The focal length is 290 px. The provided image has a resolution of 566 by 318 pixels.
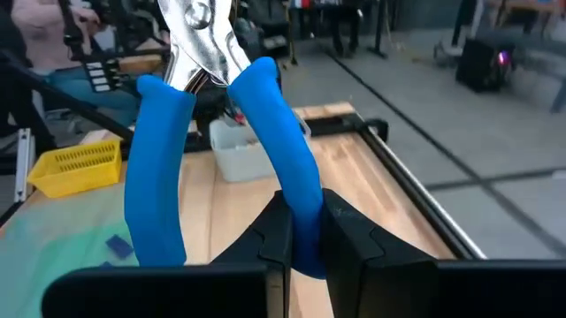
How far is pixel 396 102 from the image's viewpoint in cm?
290.7

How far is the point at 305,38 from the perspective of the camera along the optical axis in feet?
15.78

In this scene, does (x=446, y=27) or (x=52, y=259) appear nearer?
(x=52, y=259)

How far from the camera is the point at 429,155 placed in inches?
82.30

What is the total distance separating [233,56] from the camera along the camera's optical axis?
0.09m

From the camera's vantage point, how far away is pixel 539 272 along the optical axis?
0.113 ft

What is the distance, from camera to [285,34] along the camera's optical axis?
0.42m

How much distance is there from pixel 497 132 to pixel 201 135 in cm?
253.1

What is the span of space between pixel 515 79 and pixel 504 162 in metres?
1.60

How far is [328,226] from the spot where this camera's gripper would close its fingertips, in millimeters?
23

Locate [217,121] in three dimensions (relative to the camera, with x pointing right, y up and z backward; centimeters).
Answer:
(-13.9, 7.9, -64.0)

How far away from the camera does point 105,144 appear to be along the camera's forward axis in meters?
0.63

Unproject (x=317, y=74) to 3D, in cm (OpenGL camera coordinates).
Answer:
(48.1, 109.1, -380.9)

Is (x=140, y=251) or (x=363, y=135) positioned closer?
(x=140, y=251)

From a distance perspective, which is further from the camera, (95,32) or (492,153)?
(492,153)

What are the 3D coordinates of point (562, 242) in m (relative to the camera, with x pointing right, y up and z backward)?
(1.378, -0.417, -1.395)

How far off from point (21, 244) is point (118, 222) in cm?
15.0

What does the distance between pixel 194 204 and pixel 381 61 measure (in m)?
4.17

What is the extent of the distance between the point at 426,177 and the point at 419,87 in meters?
1.70

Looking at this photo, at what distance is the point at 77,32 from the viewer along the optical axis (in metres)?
1.58

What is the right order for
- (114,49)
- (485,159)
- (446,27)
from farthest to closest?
(446,27) → (485,159) → (114,49)

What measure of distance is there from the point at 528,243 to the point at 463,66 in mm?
2379

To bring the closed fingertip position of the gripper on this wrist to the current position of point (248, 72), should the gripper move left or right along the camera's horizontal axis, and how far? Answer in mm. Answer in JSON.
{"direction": "left", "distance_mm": 20}

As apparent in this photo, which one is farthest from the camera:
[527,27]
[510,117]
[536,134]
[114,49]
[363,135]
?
[527,27]

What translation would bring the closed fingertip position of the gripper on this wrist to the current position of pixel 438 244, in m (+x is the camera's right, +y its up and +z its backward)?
(0.223, -0.111, -0.315)

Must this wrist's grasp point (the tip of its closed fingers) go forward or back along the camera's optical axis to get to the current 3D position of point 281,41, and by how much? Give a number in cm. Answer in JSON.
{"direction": "forward", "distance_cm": 31.7}

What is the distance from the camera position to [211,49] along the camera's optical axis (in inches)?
3.70
